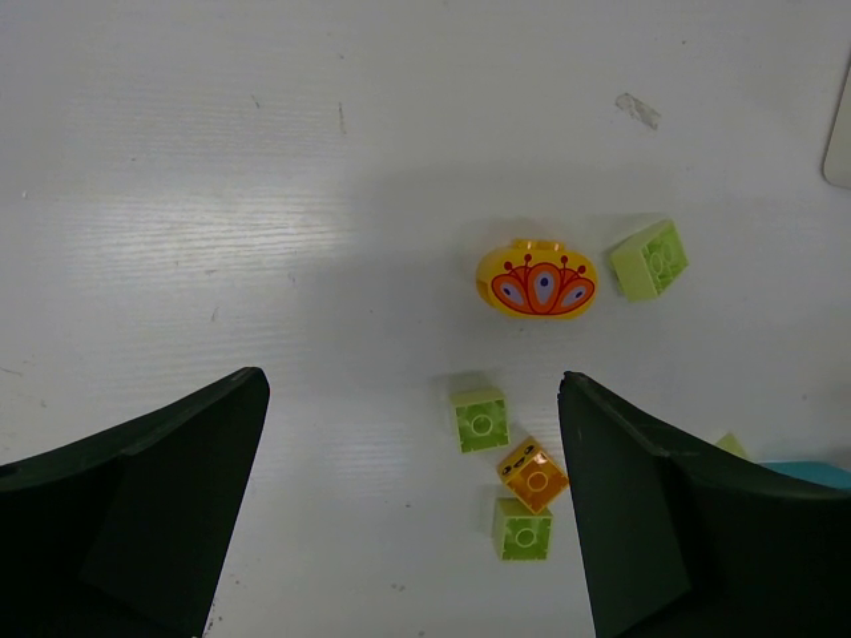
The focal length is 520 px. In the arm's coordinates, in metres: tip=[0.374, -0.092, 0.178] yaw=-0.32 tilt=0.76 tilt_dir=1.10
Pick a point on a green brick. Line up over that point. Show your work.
Green brick: at (521, 532)
Where the gripper would land: (377, 315)
Offset right in the image ≈ 0.089 m
Offset up in the image ≈ -0.136 m
Image right, in the arm's axes = (cos(yaw), sin(yaw)) = (cos(-0.32), sin(-0.32)) = (0.949, -0.315)
Image up, in the arm's axes = (-sin(yaw), cos(yaw)) = (0.315, 0.949)
Move = offset right · image right + offset up · image up = 0.089 · (0.949, -0.315) + (-0.136) · (0.315, 0.949) = (0.042, -0.157) m
Goal = tip + move = (0.374, -0.092) + (0.042, -0.157) = (0.416, -0.249) m
Distance to move = √(0.042² + (-0.157)²) = 0.163 m
Already lined up (within 0.02 m)? 0.163 ≥ 0.02, so no
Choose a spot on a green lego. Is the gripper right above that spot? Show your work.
Green lego: at (648, 259)
Where the gripper would land: (377, 315)
Offset right in the image ≈ 0.151 m
Offset up in the image ≈ 0.034 m
Image right, in the arm's axes = (cos(yaw), sin(yaw)) = (cos(-0.32), sin(-0.32)) = (0.949, -0.315)
Image up, in the arm's axes = (-sin(yaw), cos(yaw)) = (0.315, 0.949)
Move = offset right · image right + offset up · image up = 0.151 · (0.949, -0.315) + 0.034 · (0.315, 0.949) = (0.154, -0.015) m
Goal = tip + move = (0.374, -0.092) + (0.154, -0.015) = (0.528, -0.107) m
Distance to move = √(0.154² + (-0.015)²) = 0.155 m
Lined up (within 0.02 m)? 0.155 ≥ 0.02, so no
